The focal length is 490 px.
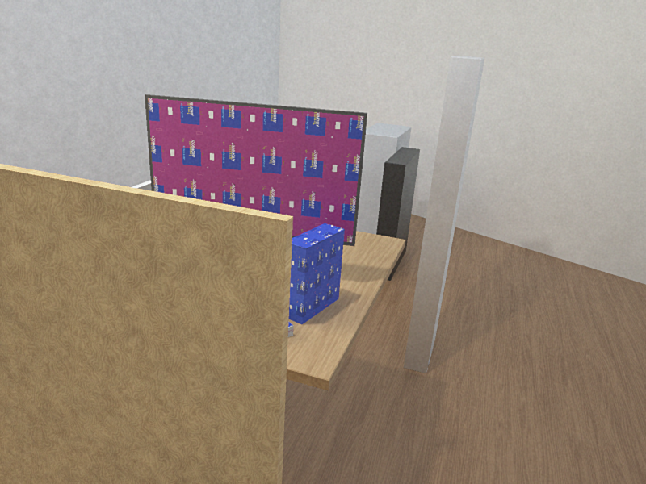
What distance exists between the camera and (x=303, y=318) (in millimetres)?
1242

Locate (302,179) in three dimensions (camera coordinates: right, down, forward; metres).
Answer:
(-0.057, -0.174, 1.366)

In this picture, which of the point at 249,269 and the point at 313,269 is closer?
the point at 249,269

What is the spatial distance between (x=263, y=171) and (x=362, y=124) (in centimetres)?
30.4

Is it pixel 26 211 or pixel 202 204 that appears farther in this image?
pixel 26 211

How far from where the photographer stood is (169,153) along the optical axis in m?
1.393

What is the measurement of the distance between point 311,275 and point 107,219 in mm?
592

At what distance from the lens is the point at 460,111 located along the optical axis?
203.0 centimetres

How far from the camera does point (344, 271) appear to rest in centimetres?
155.1

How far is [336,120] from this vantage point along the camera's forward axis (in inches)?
50.94

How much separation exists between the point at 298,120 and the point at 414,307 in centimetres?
137.5

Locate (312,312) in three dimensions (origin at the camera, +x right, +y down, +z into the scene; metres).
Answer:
(-0.028, 0.183, 1.273)

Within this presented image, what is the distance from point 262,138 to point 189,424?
0.791 meters

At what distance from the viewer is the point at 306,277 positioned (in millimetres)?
1201

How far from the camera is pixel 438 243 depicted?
225.5cm

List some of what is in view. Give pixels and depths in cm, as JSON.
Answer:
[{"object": "box", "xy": [315, 271], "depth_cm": 123.1}, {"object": "monitor", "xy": [260, 157], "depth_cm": 136.0}]

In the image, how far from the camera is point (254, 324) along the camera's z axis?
0.689 metres
